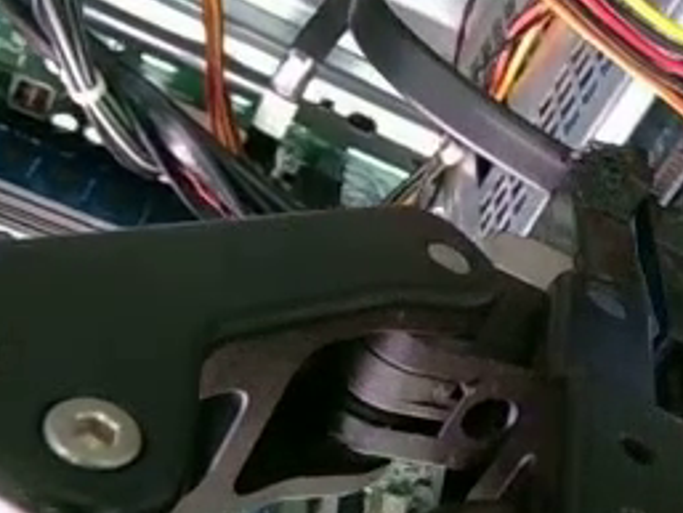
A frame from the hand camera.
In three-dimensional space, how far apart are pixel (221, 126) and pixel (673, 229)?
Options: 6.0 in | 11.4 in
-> 6.0 in
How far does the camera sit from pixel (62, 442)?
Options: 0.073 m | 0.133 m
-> 0.073 m
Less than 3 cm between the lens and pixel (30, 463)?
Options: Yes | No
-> No
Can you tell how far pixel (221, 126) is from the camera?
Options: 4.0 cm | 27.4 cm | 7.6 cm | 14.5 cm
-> 27.4 cm
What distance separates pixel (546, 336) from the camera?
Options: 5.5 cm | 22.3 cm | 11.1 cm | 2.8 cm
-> 11.1 cm
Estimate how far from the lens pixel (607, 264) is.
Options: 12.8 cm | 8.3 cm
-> 12.8 cm
